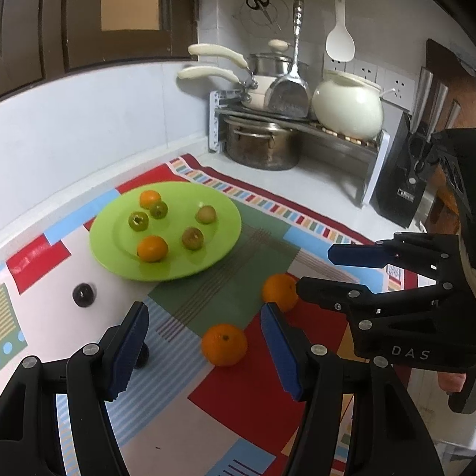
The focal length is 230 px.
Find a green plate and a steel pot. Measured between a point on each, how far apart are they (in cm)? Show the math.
Green plate: pixel (114, 242), depth ≈ 29.5 cm
Steel pot: pixel (259, 144), depth ≈ 43.8 cm
Offset across the image ≈ 32.3 cm
Depth offset = 43.8 − 29.5 = 14.3 cm
Total distance = √(offset across the image² + depth offset²) = √(32.3² + 14.3²) = 35.3 cm
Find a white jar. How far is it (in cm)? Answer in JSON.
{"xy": [346, 103], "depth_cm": 27.9}
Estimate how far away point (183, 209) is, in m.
0.35
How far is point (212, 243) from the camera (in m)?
0.29
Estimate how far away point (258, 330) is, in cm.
21.5
